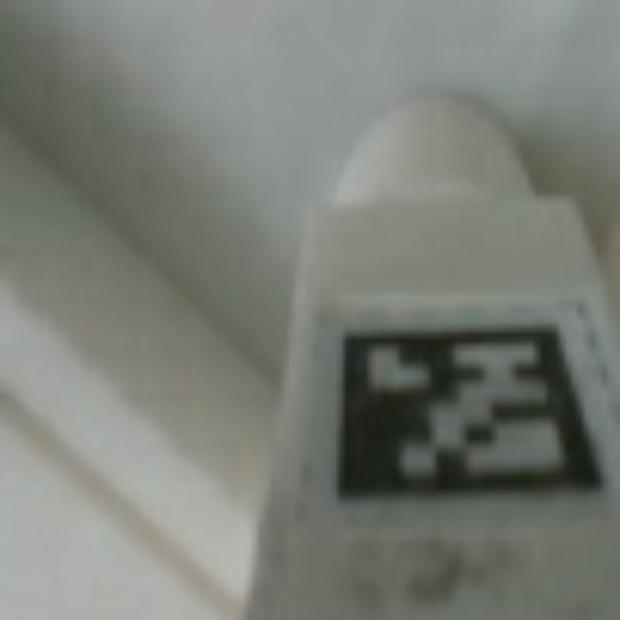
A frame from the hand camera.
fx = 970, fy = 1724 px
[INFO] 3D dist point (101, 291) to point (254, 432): 2.2 cm
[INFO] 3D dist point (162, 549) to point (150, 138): 3.4 cm
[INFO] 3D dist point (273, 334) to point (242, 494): 2.3 cm
